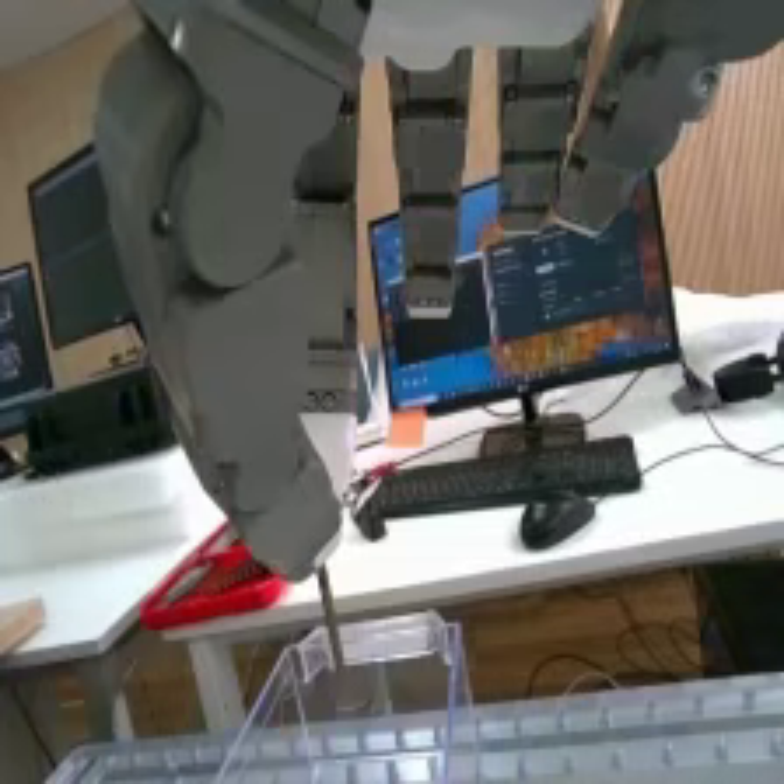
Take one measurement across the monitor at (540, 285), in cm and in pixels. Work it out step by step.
Actual size ≈ 53.1 cm
Edge pixels: (381, 309), (665, 268)
Size in the image = √((665 - 381)² + (309 - 268)²) = 287 px
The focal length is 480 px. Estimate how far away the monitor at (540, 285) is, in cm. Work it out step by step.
Depth = focal length · actual size / size in the image = 480 · 53.1 / 287 = 88.8 cm
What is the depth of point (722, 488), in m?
0.604
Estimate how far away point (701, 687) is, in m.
0.272
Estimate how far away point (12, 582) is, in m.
1.004
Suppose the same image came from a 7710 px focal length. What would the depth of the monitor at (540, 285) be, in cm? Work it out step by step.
Depth = focal length · actual size / size in the image = 7710 · 53.1 / 287 = 1426.5 cm
